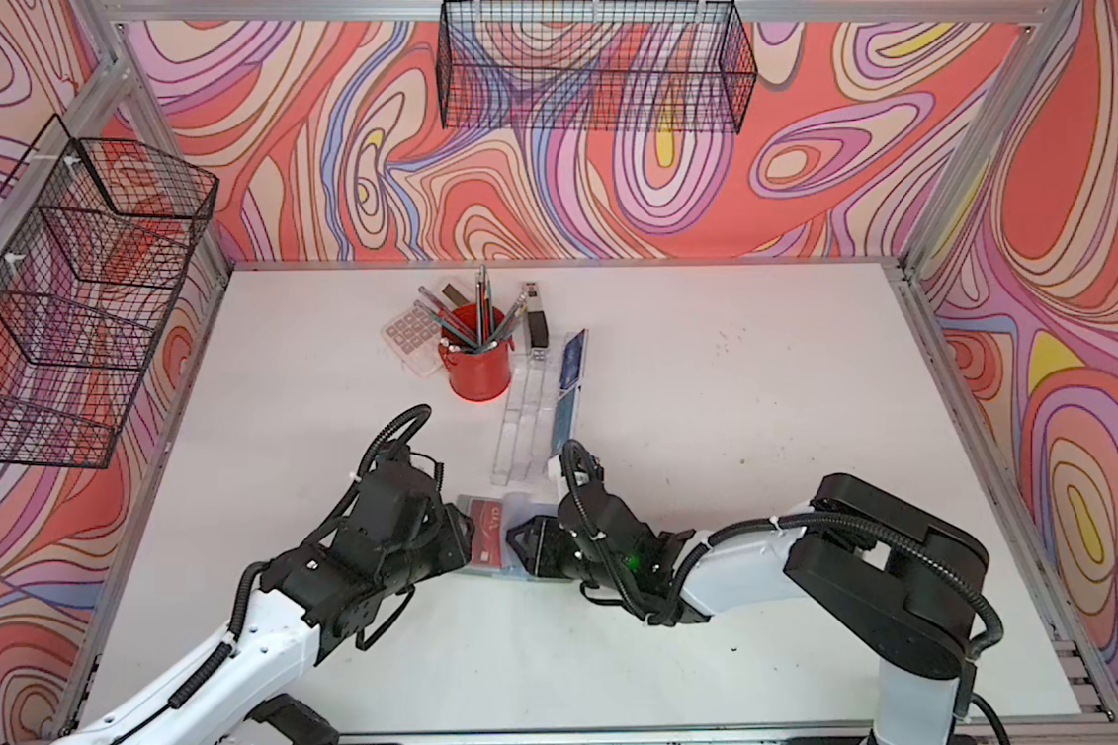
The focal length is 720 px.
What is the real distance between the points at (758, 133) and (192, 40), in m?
0.81
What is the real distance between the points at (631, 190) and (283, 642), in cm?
87.4
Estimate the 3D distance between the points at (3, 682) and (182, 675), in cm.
43.9
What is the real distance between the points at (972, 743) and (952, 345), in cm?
63.3
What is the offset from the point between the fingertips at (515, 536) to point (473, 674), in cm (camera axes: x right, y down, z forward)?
-4.5, 13.2, -8.8
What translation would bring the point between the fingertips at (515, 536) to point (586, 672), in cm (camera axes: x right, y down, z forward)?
8.4, 13.0, -8.7
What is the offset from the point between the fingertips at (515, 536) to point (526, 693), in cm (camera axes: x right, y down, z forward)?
1.6, 14.7, -10.0
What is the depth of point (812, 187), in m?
1.18
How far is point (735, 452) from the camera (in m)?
1.00
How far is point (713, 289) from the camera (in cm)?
121.4
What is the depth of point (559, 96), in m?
1.05
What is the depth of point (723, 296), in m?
1.21
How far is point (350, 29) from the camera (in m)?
0.98
